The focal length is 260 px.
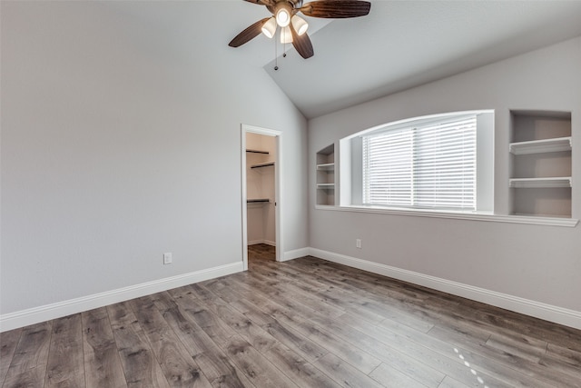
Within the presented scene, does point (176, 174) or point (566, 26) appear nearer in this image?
point (566, 26)

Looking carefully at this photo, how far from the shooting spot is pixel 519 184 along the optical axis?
2705 millimetres

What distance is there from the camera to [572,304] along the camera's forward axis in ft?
7.46

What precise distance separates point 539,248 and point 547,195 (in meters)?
0.55

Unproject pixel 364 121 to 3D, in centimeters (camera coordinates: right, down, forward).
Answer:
(111, -109, 390)

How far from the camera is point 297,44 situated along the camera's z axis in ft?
7.98

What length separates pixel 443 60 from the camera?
2803 millimetres

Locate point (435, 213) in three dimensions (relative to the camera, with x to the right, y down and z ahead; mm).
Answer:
(1751, 242, 3143)

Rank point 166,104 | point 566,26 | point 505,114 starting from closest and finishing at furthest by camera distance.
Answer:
1. point 566,26
2. point 505,114
3. point 166,104

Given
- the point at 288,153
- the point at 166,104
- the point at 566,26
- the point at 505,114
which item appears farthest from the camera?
the point at 288,153

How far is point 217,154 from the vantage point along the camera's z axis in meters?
3.62

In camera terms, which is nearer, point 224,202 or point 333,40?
point 333,40

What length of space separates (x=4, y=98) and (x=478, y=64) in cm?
456

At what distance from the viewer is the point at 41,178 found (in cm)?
246

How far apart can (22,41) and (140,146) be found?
1265 millimetres

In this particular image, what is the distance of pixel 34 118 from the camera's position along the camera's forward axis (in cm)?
242

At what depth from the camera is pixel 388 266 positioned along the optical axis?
3.61 meters

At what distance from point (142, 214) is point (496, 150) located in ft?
12.9

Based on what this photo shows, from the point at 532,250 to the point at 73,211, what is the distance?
4504 millimetres

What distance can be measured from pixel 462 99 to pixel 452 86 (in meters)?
0.20

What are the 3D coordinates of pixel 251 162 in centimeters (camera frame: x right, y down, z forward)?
(-88, -71, 579)

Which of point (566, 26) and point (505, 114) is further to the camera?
point (505, 114)

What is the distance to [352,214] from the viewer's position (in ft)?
13.4
